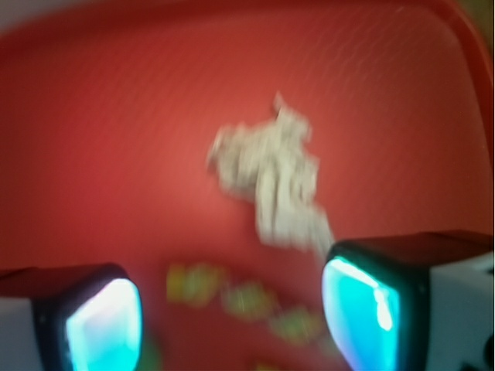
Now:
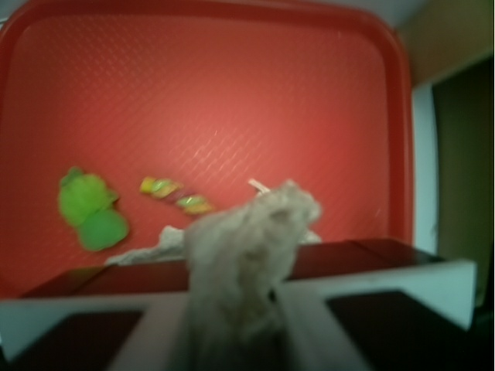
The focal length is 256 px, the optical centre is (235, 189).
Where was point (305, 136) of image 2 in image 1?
[376, 156]
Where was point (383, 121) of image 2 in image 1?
[469, 113]
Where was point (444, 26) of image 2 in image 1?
out of view
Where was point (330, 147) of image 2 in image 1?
[412, 164]
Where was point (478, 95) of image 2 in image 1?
out of view
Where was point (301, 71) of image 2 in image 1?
[351, 66]
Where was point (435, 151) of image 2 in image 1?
out of view
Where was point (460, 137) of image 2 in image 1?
out of view
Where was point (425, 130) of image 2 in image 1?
out of view
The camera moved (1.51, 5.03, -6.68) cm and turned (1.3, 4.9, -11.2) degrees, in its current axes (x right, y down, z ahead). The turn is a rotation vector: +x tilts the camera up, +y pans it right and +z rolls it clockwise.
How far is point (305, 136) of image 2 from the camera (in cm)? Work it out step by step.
In image 1: (376, 156)
Lens distortion: small
With the camera's turn undone = (376, 156) rotated by (-1.3, -4.9, 11.2) degrees = (352, 188)
Shift in y = 188 − 136 = 52 px
Pixels from centre = 188 − 189 = -1 px
Depth = (focal length × move down − pixels from centre × move ahead) / shift = (256 × 5.03 − (-1) × (-6.68)) / 52 = (1287.68 − 6.68) / 52 = 1281 / 52 = 24.6 cm
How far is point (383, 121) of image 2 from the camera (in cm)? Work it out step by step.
In image 1: (469, 113)
Lens distortion: too large to triangulate
Estimated depth ≈ 25.4 cm
